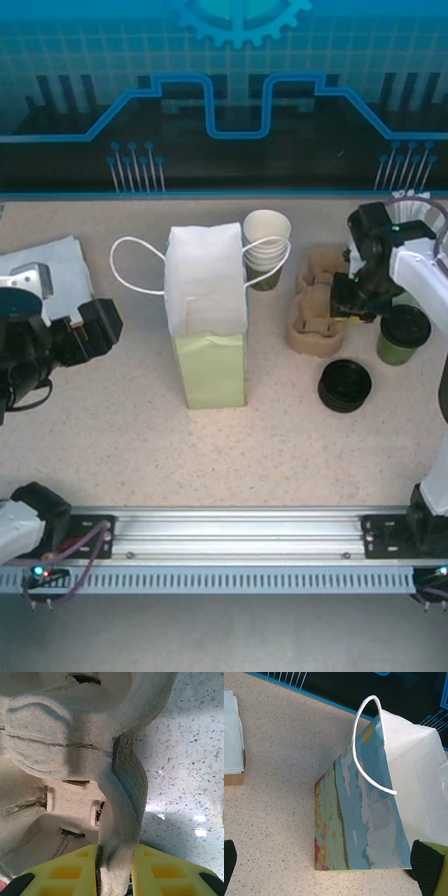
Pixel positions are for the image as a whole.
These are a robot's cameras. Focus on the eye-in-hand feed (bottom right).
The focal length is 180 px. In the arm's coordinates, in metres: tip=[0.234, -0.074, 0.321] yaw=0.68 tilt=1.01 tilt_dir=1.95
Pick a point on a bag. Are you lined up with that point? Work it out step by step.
Bag: at (371, 812)
Where the gripper would land, going straight down: (255, 868)
Gap right in the image ≈ 0.111 m
Gap up in the image ≈ 0.062 m
Image right, in the arm's axes = (cos(yaw), sin(yaw)) = (cos(0.68), sin(0.68)) = (0.778, 0.629)
Image up, in the arm's axes = (-sin(yaw), cos(yaw)) = (-0.629, 0.778)
Move = gap right · image right + gap up · image up = 0.111 · (0.778, 0.629) + 0.062 · (-0.629, 0.778) = (0.047, 0.118) m
Target = tip + move = (0.234, -0.074) + (0.047, 0.118) = (0.281, 0.044) m
Length of the move = √(0.047² + 0.118²) = 0.127 m
Lined up (within 0.02 m)? 0.127 ≥ 0.02, so no
